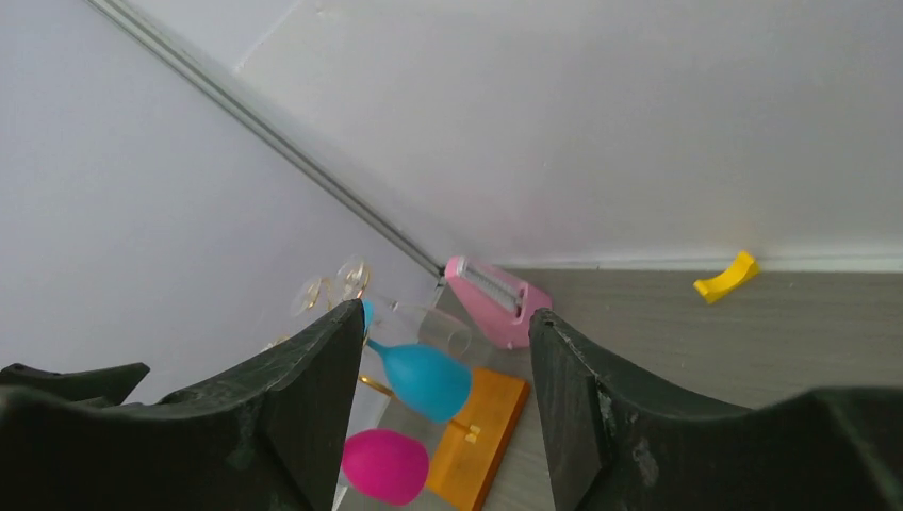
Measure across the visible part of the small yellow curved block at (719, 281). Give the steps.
Physical size ≈ 7.8 cm
Opposite edges: (701, 294), (754, 259)
Size in pixels = √((754 − 701)² + (294 − 259)²) = 64 px
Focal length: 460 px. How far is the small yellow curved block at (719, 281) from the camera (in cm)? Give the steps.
Distance from the camera = focal length × physical size / size in pixels = 460 × 7.8 / 64 = 56.1 cm
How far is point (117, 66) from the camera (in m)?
0.73
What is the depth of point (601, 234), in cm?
73.3
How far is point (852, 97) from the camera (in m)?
0.40
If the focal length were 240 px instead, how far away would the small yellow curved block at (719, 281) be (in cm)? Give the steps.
Distance from the camera = focal length × physical size / size in pixels = 240 × 7.8 / 64 = 29.2 cm
